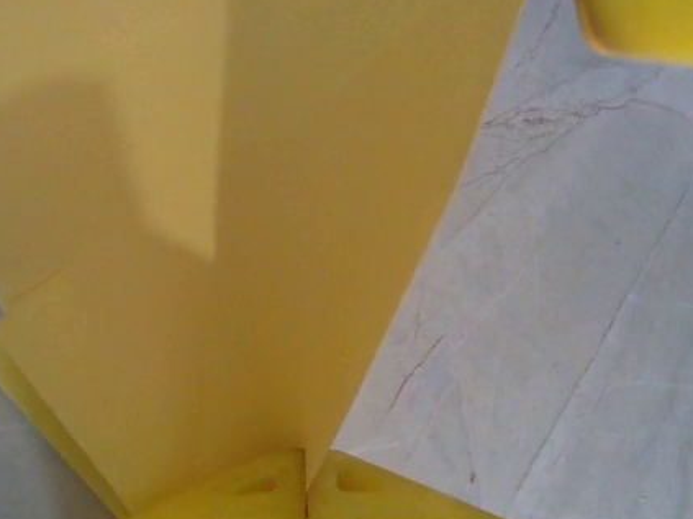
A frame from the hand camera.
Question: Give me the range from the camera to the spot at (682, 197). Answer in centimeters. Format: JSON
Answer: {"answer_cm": 17.8}

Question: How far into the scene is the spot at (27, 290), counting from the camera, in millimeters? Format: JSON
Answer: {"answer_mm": 73}

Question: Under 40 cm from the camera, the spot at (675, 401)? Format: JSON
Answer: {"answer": true}

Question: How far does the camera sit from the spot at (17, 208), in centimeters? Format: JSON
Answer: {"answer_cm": 7.2}

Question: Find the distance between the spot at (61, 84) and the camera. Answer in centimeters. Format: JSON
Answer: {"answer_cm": 7.3}

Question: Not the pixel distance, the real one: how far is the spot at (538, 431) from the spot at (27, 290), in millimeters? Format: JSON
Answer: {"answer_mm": 104}

